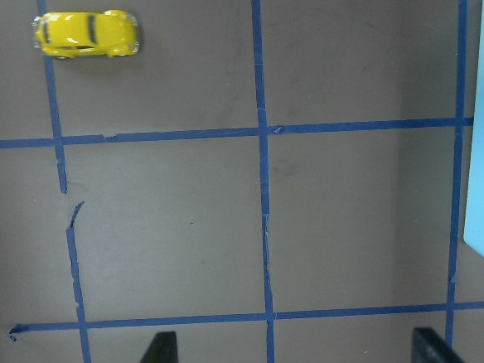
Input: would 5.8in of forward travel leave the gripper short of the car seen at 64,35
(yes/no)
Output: yes
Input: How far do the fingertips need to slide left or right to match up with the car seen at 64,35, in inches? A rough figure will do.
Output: Probably 9in to the left.
